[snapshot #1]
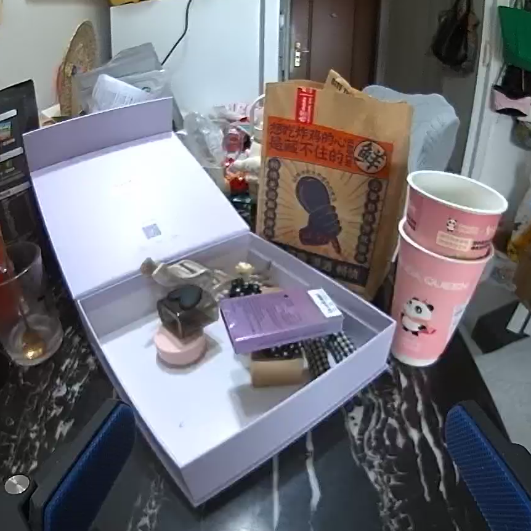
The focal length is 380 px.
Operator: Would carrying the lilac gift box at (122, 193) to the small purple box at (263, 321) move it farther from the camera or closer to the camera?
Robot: closer
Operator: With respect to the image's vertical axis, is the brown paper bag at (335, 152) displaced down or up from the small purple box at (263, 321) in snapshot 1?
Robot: up
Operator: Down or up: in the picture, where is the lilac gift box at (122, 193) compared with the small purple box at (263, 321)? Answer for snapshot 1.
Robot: up
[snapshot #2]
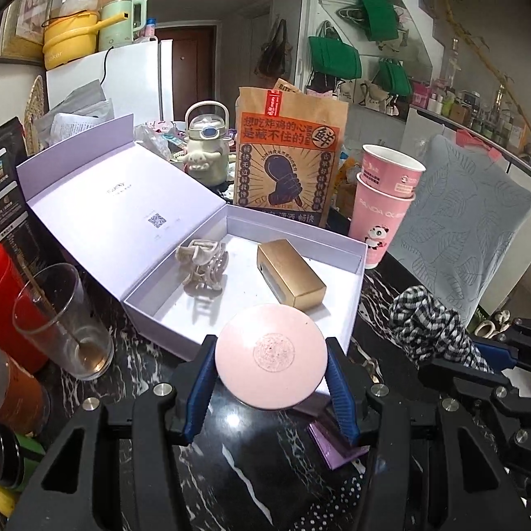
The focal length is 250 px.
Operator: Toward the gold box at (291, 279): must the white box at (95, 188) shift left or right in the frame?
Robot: right
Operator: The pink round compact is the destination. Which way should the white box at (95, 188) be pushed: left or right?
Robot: right
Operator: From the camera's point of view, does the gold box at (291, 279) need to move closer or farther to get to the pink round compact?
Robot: closer
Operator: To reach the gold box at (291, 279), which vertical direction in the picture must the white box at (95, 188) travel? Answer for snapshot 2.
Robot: down
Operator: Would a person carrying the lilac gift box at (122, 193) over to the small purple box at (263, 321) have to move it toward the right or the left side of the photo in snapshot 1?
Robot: right
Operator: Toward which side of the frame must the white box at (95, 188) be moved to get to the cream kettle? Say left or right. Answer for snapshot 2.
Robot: right
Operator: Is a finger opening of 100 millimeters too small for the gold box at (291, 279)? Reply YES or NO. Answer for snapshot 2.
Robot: NO.
